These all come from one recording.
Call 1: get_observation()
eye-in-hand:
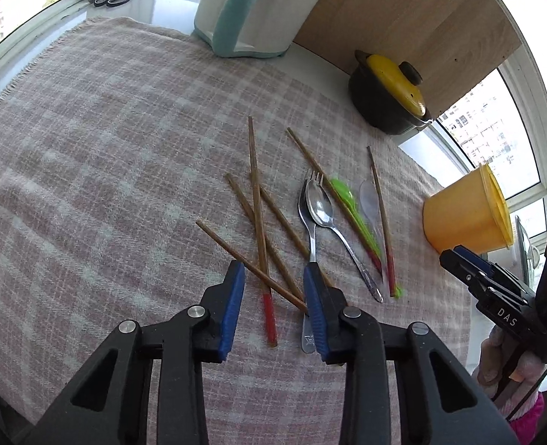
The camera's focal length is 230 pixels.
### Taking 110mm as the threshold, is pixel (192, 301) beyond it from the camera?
yes

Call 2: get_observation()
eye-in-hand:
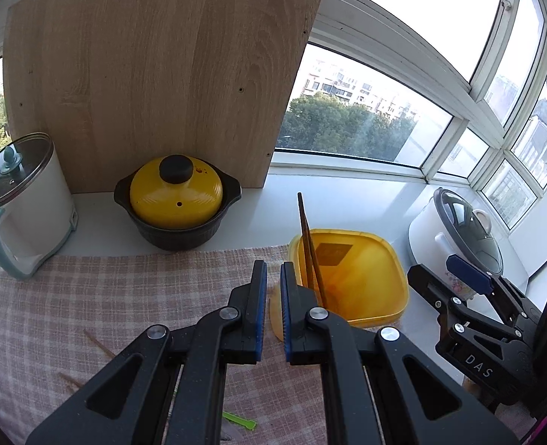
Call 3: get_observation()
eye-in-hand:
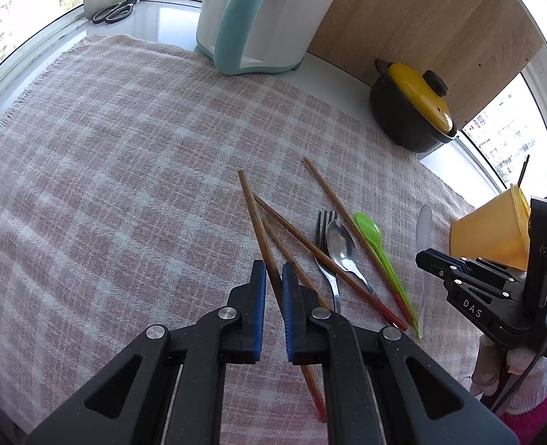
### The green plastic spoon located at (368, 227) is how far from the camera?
229mm

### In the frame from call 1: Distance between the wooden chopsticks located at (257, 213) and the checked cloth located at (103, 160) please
153mm

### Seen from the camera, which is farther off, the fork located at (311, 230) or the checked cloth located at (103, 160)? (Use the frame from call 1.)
the fork

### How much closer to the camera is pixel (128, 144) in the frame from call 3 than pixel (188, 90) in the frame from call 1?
44mm

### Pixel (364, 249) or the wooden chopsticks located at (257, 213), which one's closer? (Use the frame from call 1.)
the wooden chopsticks located at (257, 213)

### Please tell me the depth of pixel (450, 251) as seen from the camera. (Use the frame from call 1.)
169mm

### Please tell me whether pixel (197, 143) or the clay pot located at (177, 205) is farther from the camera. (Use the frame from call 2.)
pixel (197, 143)

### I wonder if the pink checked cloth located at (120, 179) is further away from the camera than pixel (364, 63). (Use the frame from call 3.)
no

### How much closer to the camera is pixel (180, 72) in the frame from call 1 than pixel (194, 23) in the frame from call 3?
57mm

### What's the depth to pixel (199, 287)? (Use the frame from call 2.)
316mm

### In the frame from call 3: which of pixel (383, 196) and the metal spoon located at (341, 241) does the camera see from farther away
pixel (383, 196)

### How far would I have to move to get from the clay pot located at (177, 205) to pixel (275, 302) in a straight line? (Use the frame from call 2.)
182mm

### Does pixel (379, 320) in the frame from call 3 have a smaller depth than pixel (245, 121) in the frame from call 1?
yes

